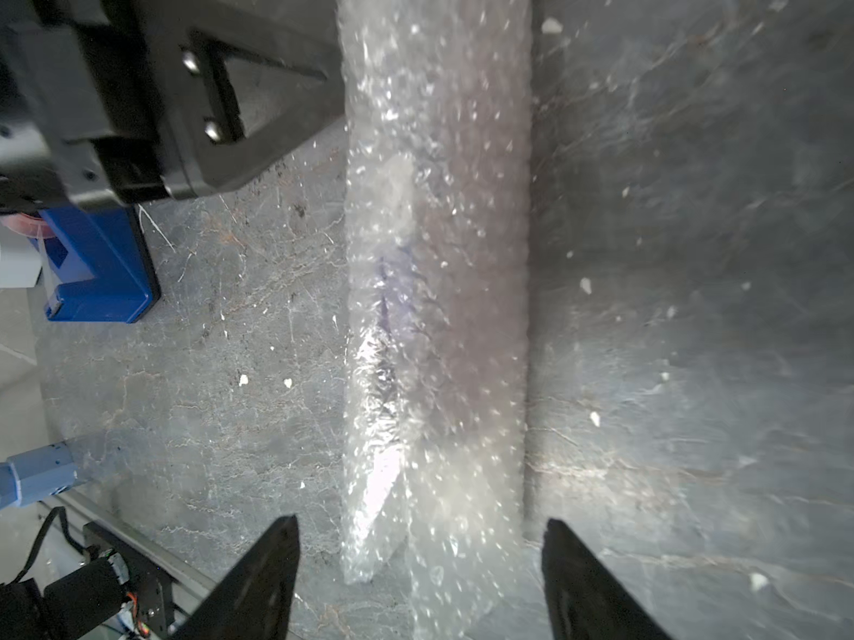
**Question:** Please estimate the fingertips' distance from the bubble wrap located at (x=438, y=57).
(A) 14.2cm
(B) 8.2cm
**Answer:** (A) 14.2cm

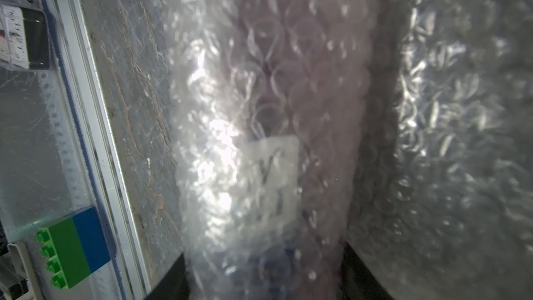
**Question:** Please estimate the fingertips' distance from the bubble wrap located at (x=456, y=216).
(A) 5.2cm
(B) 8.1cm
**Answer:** (B) 8.1cm

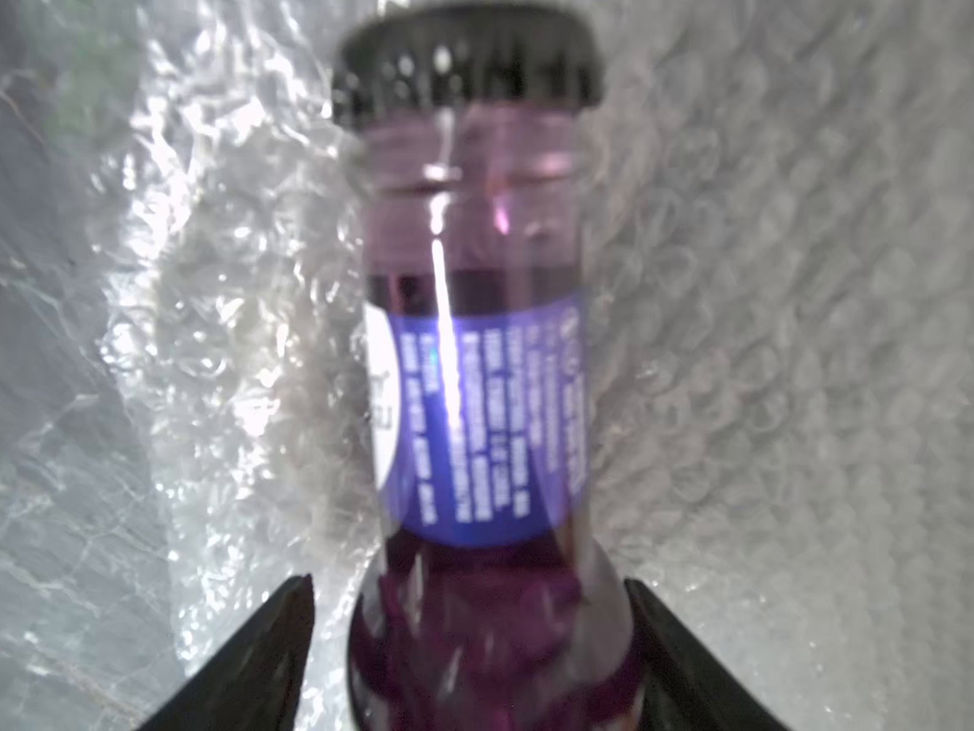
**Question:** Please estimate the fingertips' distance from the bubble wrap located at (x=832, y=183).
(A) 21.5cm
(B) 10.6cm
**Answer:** (B) 10.6cm

